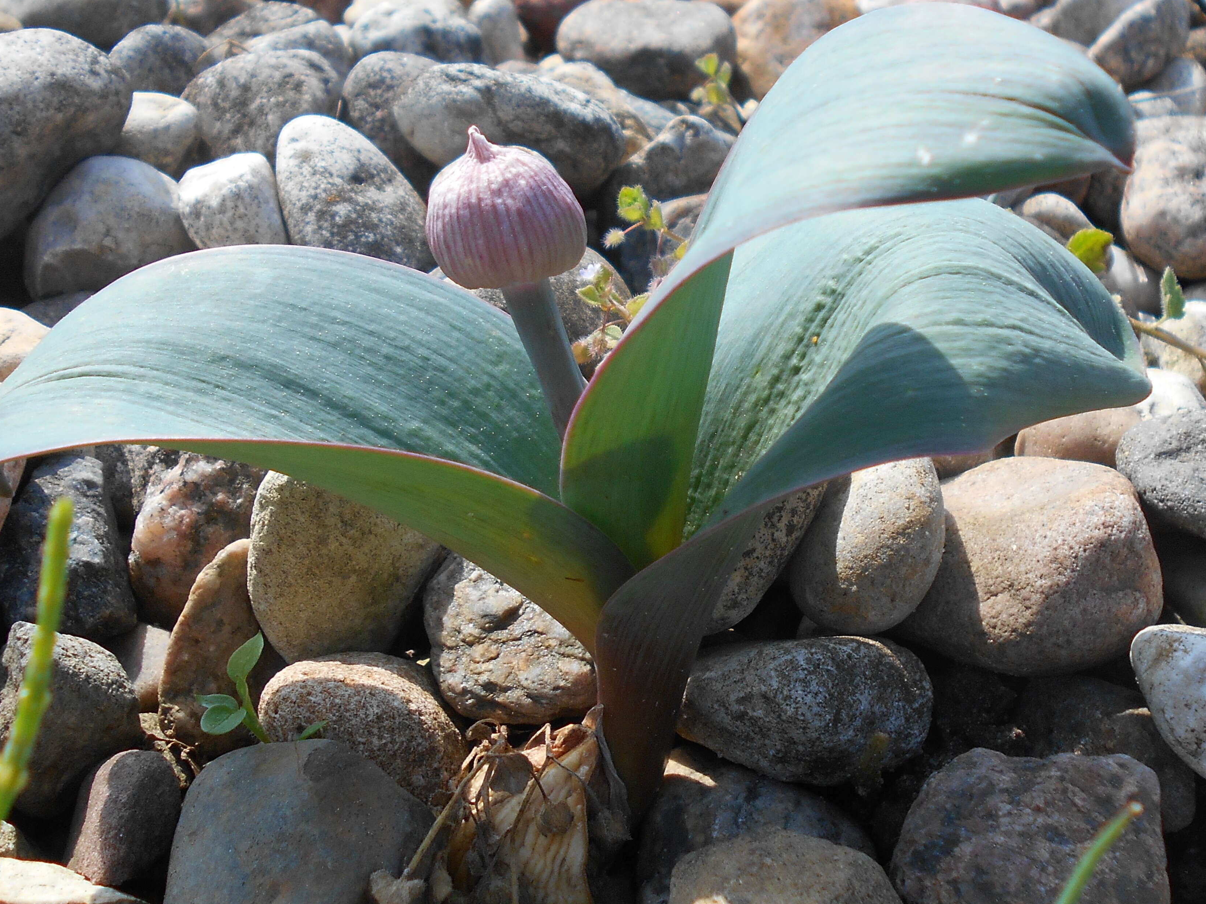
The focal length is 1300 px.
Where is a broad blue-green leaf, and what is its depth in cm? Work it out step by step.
Pixel: (320, 399)
Edge pixels: (60, 326), (627, 564)
Apparent size = sqrt((627 - 60)^2 + (564 - 326)^2) = 615 px
Physical size ≈ 12.5 cm
Depth = focal length * physical size / apparent size = 1300 * 12.5 / 615 = 26.4 cm
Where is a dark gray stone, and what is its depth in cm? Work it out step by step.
Pixel: (512, 120)
Edge pixels: (401, 97), (623, 146)
Apparent size = sqrt((623 - 401)^2 + (146 - 97)^2) = 227 px
Physical size ≈ 8.1 cm
Depth = focal length * physical size / apparent size = 1300 * 8.1 / 227 = 46.4 cm
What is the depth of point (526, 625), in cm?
32.4
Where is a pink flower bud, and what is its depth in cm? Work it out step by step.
Pixel: (502, 217)
Edge pixels: (433, 187), (583, 252)
Apparent size = sqrt((583 - 433)^2 + (252 - 187)^2) = 163 px
Physical size ≈ 3.0 cm
Depth = focal length * physical size / apparent size = 1300 * 3.0 / 163 = 23.9 cm
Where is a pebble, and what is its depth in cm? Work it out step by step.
Pixel: (1038, 570)
Edge pixels: (899, 635), (1143, 519)
Apparent size = sqrt((1143 - 899)^2 + (635 - 519)^2) = 270 px
Physical size ≈ 6.6 cm
Depth = focal length * physical size / apparent size = 1300 * 6.6 / 270 = 31.8 cm
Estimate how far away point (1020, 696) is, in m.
0.327
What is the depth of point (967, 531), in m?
0.337
